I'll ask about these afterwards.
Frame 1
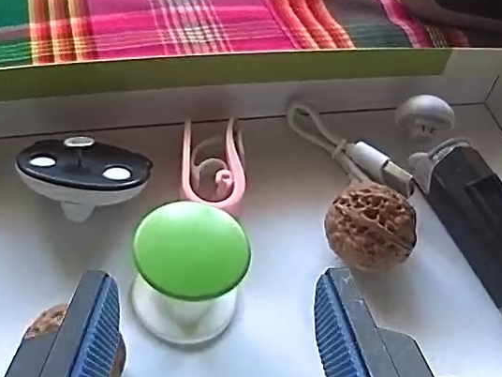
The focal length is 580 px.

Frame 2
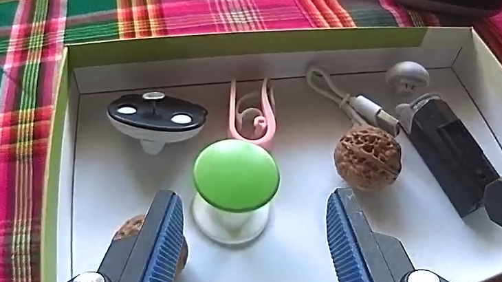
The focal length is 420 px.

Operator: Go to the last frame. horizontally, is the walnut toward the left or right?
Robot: right
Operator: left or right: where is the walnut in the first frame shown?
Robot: right
